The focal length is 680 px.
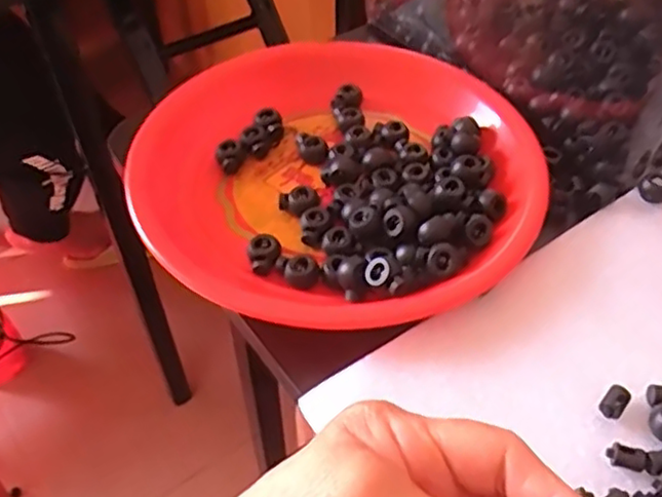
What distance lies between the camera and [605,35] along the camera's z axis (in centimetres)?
43.7

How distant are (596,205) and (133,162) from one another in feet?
0.86

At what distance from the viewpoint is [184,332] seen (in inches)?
46.33

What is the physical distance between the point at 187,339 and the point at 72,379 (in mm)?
205

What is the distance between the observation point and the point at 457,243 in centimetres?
34.7

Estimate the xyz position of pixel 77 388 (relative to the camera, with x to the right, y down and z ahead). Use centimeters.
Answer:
(-43.2, 23.9, 116.9)

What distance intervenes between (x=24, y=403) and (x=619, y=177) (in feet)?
3.49

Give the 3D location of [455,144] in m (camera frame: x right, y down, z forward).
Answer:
(0.074, -0.062, 0.402)

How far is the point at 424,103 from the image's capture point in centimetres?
46.3

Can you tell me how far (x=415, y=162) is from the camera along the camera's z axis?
401mm

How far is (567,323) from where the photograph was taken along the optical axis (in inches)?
12.87

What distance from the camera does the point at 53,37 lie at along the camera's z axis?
70.3 centimetres

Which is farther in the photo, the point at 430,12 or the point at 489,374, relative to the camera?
the point at 430,12

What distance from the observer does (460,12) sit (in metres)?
0.47

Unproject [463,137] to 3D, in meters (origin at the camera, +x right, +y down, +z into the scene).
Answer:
(0.079, -0.067, 0.404)

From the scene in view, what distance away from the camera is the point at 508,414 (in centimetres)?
30.0

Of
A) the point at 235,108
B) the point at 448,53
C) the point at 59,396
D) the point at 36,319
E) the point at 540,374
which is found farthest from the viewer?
the point at 36,319

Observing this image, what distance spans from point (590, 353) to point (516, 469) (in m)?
0.12

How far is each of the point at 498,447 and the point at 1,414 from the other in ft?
3.65

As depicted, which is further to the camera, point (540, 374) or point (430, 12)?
point (430, 12)

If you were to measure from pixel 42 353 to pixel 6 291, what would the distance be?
0.627 ft

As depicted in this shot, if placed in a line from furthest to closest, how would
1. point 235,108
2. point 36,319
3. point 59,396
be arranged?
point 36,319 > point 59,396 > point 235,108

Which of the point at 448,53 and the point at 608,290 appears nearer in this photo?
the point at 608,290
